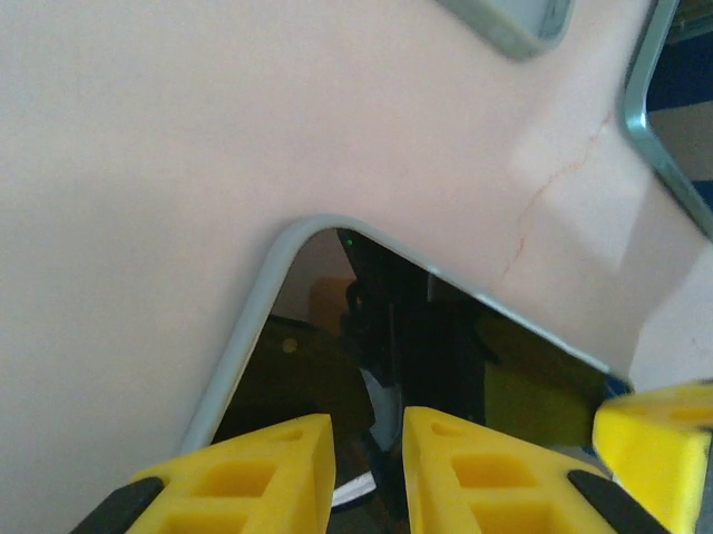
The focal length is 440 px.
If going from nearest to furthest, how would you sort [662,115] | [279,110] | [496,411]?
[279,110]
[496,411]
[662,115]

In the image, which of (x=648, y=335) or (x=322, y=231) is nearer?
(x=322, y=231)

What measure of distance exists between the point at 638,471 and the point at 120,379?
137 mm

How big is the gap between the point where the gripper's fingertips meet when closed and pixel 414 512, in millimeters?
20

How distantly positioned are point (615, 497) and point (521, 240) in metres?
0.089

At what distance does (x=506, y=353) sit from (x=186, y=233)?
0.313 ft

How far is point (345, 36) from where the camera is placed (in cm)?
10.1

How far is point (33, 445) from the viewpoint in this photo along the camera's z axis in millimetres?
75

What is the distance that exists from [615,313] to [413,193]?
105 millimetres

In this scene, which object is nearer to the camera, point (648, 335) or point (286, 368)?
point (286, 368)

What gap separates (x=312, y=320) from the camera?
98 mm

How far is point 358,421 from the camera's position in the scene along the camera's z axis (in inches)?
4.07

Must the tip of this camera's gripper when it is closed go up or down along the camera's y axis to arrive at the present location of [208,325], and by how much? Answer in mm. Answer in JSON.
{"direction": "up", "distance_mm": 23}

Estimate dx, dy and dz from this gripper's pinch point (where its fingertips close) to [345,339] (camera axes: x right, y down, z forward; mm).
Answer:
(-4, -18, 8)

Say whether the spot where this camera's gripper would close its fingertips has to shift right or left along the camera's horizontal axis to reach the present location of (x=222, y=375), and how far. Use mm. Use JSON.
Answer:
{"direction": "left", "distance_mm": 29}

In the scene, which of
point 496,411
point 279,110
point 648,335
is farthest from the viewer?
point 648,335

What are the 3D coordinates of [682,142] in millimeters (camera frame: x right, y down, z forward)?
(123, -47, 164)

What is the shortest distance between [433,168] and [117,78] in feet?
0.244

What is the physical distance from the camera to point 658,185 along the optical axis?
0.576 feet

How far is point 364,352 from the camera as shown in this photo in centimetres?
10.5

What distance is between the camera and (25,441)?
0.074 metres

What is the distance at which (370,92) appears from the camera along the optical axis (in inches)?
4.13

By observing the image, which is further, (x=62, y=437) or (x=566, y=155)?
(x=566, y=155)

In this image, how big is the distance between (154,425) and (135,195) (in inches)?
1.75

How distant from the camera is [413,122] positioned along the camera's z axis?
0.112 m

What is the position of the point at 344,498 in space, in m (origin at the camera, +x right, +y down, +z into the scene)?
(-0.003, 0.055, 0.102)

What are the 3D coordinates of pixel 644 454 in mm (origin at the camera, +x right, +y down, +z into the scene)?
(81, 53, 122)
